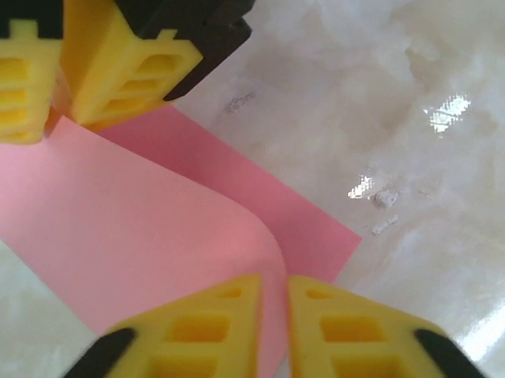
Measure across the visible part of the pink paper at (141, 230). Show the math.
Real size ~ 7.2 cm
Edges: (93, 329), (170, 171)
Apparent size = sqrt((170 - 93)**2 + (329 - 171)**2) = 176 px
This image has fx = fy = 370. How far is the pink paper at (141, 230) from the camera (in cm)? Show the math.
Distance from the camera = focal length * real size / apparent size = 370 * 7.2 / 176 = 15.1 cm
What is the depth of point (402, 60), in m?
0.146
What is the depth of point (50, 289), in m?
0.156
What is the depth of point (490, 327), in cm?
12.4
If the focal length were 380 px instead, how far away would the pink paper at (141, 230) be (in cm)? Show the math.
Distance from the camera = focal length * real size / apparent size = 380 * 7.2 / 176 = 15.5 cm
